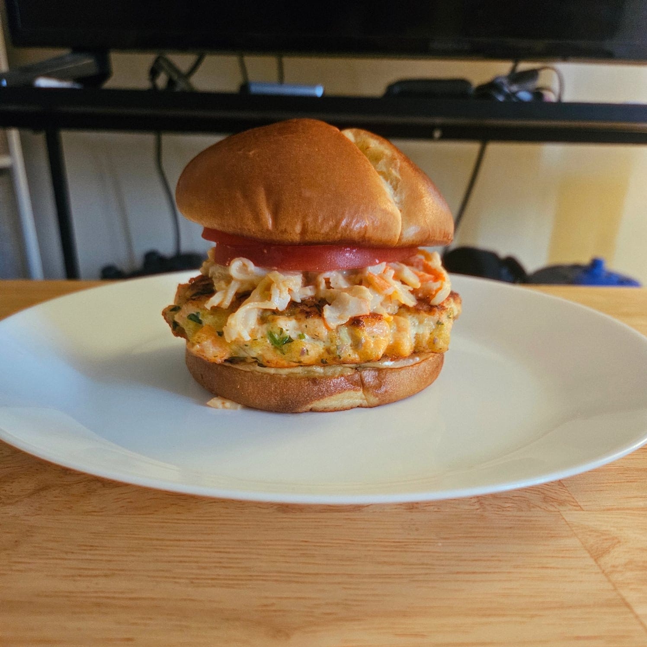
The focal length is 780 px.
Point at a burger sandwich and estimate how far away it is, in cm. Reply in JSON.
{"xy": [315, 269], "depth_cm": 29.8}
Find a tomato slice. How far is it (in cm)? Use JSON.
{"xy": [301, 253], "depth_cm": 29.7}
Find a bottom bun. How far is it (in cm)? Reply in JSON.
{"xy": [314, 383], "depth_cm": 29.6}
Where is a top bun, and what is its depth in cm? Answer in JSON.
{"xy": [313, 189], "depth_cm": 28.1}
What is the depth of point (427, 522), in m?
0.239
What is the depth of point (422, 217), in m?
0.303
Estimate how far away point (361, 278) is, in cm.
30.5
